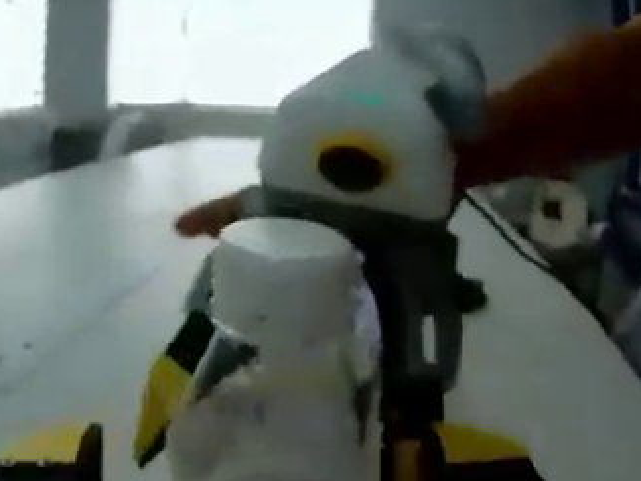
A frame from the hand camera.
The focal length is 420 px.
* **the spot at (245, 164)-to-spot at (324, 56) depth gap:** 1.06 m.
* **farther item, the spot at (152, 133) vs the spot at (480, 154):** The spot at (152, 133).
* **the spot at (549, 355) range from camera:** 0.38 m.
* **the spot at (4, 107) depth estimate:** 2.66 m.
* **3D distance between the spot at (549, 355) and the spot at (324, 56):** 2.32 m.
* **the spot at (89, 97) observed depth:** 2.55 m.
